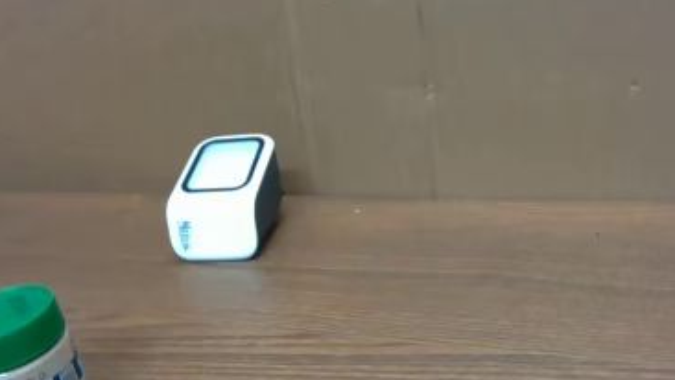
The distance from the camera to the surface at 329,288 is 50.6 centimetres.
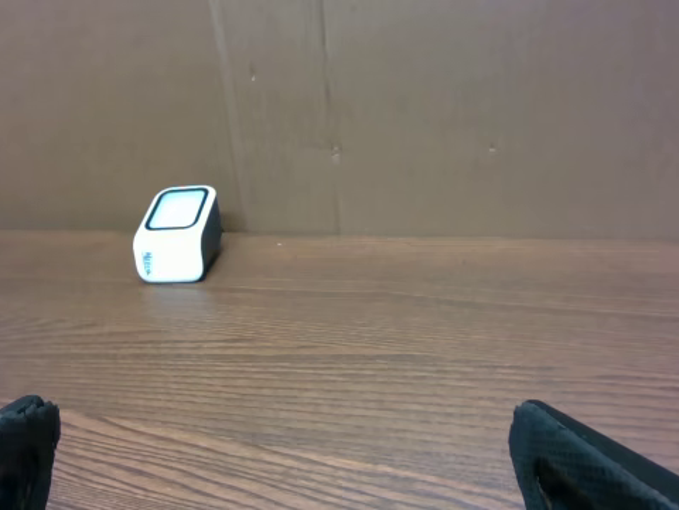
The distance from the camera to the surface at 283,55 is 57.4 centimetres.
